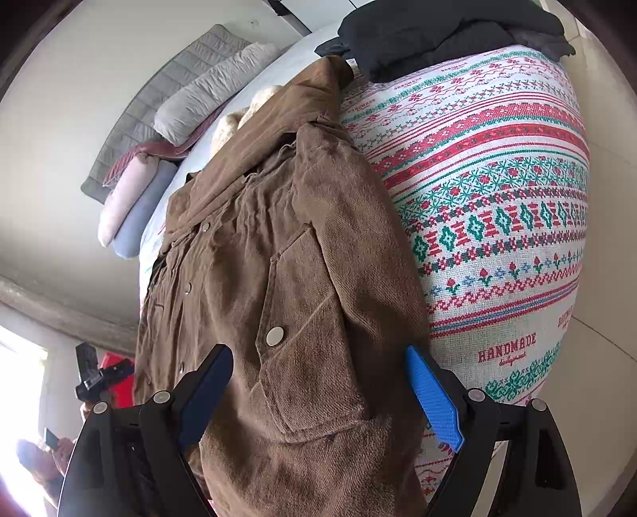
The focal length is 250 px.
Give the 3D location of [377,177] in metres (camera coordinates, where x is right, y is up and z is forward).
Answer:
(0.041, 0.070, 0.160)

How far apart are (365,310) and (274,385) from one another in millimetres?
67

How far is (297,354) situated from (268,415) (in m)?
0.041

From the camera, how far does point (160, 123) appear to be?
1001 mm

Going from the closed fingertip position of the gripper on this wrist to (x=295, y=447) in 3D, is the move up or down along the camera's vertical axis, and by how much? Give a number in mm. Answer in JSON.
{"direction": "down", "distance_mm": 55}

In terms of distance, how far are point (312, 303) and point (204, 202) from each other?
1.025 ft

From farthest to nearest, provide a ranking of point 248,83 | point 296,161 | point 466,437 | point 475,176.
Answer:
point 248,83, point 296,161, point 475,176, point 466,437

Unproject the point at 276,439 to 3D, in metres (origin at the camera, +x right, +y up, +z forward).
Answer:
(-0.024, -0.093, 0.117)

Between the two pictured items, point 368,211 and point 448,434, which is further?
point 368,211

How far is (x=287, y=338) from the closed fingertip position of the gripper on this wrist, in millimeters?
29

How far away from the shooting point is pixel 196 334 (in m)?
0.247

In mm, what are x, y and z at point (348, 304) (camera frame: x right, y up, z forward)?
(15, -14, 125)

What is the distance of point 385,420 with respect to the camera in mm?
96

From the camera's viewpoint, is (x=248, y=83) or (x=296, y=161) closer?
(x=296, y=161)

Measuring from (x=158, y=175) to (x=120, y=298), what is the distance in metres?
1.149

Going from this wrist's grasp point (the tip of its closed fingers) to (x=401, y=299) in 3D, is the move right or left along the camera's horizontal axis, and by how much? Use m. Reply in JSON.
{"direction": "right", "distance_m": 0.041}

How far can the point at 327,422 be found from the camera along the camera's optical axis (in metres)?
0.101

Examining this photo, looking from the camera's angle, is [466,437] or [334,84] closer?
[466,437]

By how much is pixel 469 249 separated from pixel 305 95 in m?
0.263

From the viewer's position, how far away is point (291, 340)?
5.53 inches

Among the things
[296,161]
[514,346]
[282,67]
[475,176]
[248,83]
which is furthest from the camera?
[248,83]

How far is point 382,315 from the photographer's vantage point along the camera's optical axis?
118mm

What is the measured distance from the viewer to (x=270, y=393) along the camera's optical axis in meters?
0.127

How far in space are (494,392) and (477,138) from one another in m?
0.165

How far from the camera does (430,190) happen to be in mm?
146

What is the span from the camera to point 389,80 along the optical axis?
0.237m

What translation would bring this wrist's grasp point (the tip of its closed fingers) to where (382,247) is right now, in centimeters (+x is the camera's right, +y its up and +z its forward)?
(3.4, 5.2, 0.2)
